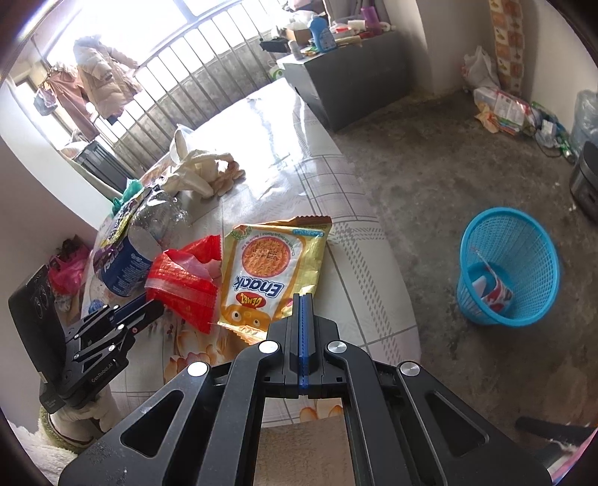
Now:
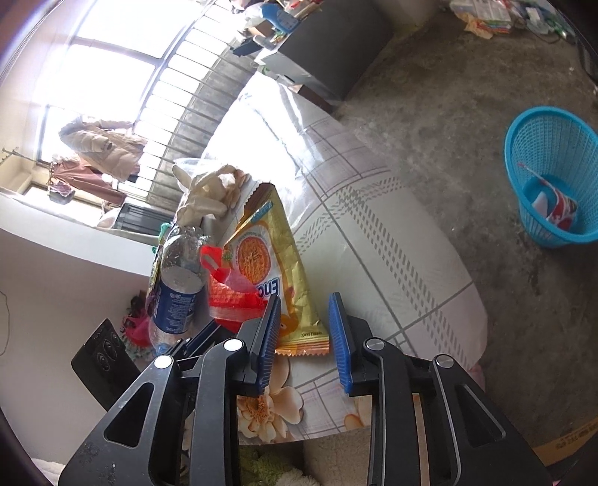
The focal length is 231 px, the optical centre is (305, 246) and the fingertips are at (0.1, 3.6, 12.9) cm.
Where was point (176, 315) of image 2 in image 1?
[128, 277]
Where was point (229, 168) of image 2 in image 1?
[229, 158]
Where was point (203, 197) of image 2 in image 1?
[193, 173]
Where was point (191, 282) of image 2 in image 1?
[152, 249]
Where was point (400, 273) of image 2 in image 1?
[371, 302]
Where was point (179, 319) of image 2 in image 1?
[129, 282]
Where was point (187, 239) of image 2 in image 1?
[170, 207]
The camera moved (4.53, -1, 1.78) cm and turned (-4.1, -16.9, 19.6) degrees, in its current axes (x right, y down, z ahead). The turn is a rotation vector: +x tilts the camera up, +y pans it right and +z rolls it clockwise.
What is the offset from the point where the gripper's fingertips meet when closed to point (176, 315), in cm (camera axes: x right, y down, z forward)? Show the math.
Match in image 1: (128, 277)
Lens distortion: too large to triangulate
Depth ≈ 25.8 cm
Right of the camera ≈ -17.0 cm
Down from the camera ≈ 9.1 cm
From the fingertips = (right, down, depth) - fingertips = (-17.0, 9.1, 25.8) - (0.1, 3.6, 12.9) = (-17.1, 5.5, 12.9) cm
Between the fingers? no
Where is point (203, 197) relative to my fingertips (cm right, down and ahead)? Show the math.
Match in image 1: (193, 173)
Lens distortion: too large to triangulate
Depth ≈ 28.7 cm
Right of the camera ≈ -14.0 cm
Down from the camera ≈ -6.6 cm
From the fingertips = (right, down, depth) - fingertips = (-14.0, -6.6, 28.7) - (0.1, 3.6, 12.9) = (-14.1, -10.2, 15.8) cm
Between the fingers? no
